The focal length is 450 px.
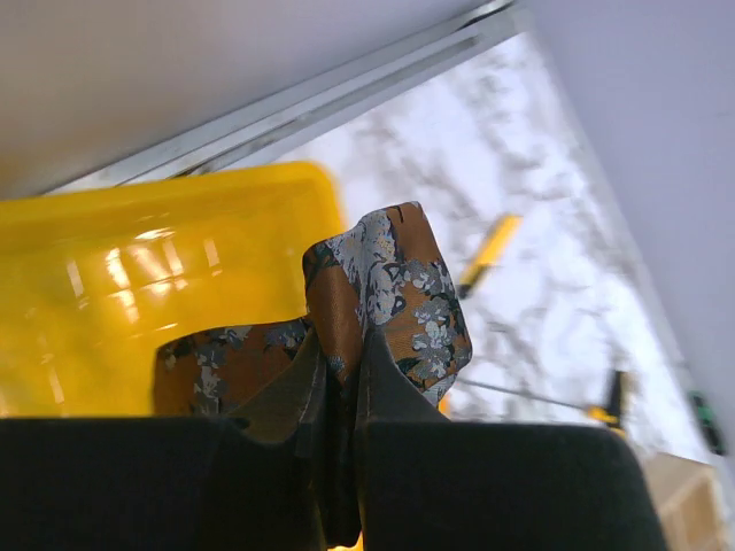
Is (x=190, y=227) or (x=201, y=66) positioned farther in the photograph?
(x=190, y=227)

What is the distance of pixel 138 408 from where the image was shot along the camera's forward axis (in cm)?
27.0

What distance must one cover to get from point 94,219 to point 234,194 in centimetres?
7.3

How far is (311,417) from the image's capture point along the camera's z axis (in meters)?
0.08

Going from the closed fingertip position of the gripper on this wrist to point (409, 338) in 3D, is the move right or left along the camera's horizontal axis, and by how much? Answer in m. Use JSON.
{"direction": "right", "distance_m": 0.019}

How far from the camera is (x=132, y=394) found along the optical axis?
268 millimetres

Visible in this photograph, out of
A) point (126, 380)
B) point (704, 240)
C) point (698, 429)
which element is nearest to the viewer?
point (126, 380)

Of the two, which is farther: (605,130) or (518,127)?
(605,130)

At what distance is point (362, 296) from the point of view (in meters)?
0.13

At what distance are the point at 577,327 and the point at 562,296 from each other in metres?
0.04

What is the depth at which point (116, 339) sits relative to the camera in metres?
0.27

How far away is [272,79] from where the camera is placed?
32.0 cm

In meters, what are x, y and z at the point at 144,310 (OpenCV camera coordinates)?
(-0.139, 0.018, 0.274)

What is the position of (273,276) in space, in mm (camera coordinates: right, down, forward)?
(-68, -4, 315)

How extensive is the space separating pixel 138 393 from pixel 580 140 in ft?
1.63

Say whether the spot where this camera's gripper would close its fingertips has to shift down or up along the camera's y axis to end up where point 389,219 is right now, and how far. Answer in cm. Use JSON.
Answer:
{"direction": "up", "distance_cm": 3.9}

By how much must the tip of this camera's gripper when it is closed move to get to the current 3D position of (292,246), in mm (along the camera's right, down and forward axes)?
(-48, -43, 166)

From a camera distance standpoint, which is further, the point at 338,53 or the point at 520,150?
the point at 520,150

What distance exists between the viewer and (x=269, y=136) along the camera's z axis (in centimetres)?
33.1

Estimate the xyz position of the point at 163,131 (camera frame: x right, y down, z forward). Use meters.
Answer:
(-0.133, -0.096, 0.287)

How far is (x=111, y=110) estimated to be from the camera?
22.7 cm

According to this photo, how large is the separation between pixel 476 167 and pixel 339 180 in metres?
0.14

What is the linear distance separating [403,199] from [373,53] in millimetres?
131

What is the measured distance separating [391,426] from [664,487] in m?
0.58

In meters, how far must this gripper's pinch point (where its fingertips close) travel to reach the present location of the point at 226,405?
0.05

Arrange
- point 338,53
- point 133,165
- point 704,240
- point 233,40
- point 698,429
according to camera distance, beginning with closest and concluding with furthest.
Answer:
point 233,40, point 133,165, point 338,53, point 704,240, point 698,429

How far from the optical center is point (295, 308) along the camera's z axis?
322mm
